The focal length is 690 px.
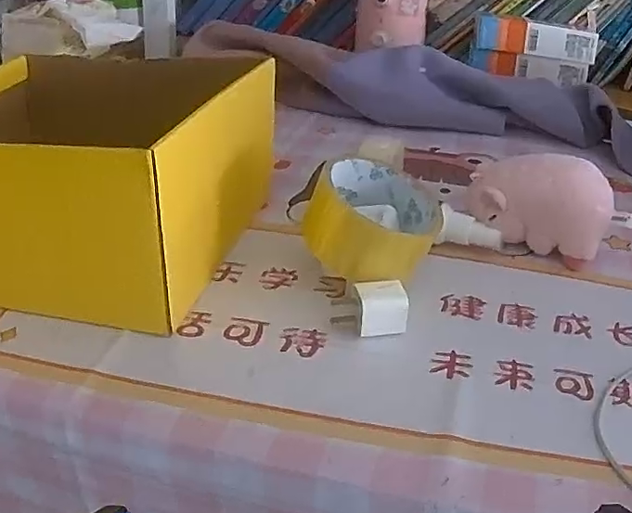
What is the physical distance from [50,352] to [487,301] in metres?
0.279

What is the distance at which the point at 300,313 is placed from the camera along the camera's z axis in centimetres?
42.9

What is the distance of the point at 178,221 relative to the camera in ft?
1.277

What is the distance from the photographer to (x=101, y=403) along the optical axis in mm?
353

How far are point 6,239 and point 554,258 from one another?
0.384 m

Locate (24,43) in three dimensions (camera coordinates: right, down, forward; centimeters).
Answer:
(-34.0, -25.7, 73.7)

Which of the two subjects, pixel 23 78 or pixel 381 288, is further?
pixel 23 78

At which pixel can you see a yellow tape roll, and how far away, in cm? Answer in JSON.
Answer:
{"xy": [367, 226], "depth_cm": 40.3}

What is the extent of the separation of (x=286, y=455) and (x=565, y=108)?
556 mm

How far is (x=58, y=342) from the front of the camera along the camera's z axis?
0.397 meters

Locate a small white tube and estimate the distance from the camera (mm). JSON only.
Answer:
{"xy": [470, 234], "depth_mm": 495}

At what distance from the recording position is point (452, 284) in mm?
464

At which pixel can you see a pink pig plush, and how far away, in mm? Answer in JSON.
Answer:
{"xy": [546, 207], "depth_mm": 479}

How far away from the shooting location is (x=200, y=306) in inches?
17.10

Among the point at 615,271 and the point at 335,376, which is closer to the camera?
the point at 335,376

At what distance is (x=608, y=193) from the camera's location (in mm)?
473

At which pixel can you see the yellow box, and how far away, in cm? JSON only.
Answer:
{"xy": [66, 202], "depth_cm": 37.0}

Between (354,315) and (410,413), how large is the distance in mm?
83

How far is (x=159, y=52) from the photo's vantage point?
2.888ft

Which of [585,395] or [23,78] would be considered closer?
[585,395]

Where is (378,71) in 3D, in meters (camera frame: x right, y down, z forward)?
(0.064, -0.199, 0.725)

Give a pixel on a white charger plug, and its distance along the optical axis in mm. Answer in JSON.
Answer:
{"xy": [377, 310], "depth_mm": 399}
